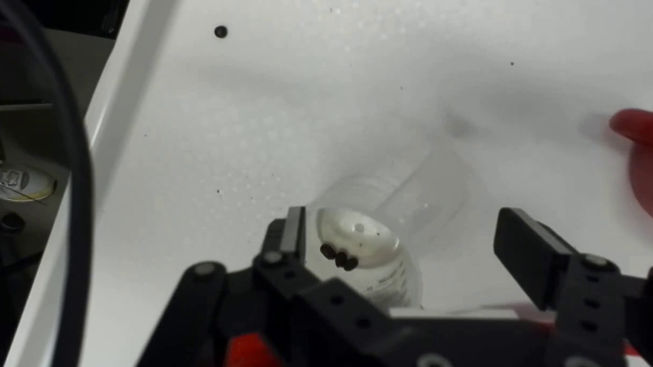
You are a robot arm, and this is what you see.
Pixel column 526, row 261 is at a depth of 0.139m.
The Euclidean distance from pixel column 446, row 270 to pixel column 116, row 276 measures 0.270m.
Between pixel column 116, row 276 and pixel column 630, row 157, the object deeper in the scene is pixel column 116, row 276.
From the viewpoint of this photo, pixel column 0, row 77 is 1.201m away.
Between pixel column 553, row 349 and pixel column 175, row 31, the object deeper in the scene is pixel column 175, row 31.
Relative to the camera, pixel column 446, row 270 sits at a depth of 0.271m.
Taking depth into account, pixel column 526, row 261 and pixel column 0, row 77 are 1.549m apart.
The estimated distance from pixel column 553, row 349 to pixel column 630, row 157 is 0.207m.
